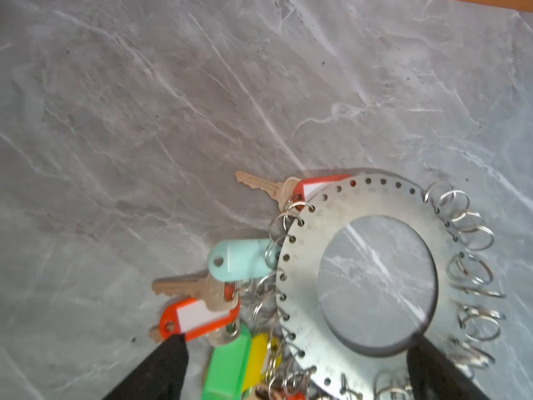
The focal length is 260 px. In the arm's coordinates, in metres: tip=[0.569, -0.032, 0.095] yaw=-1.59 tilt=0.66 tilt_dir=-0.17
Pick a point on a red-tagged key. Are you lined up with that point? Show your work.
Red-tagged key: at (187, 318)
Going straight down, the gripper lands at: (280, 308)
Offset right in the picture ≈ -0.057 m
Offset up in the picture ≈ -0.004 m
Picture right, in the arm's axes = (cos(yaw), sin(yaw)) = (cos(-1.59), sin(-1.59)) = (-0.019, -1.000)
Picture up, in the arm's axes = (-sin(yaw), cos(yaw)) = (1.000, -0.019)
Move = offset right × picture right + offset up × picture up = -0.057 × (-0.019, -1.000) + (-0.004) × (1.000, -0.019) = (-0.003, 0.057) m
Target = tip + move = (0.569, -0.032) + (-0.003, 0.057) = (0.566, 0.025) m
Distance to move = √((-0.003)² + 0.057²) = 0.057 m
Lined up (within 0.02 m)? 0.057 ≥ 0.02, so no
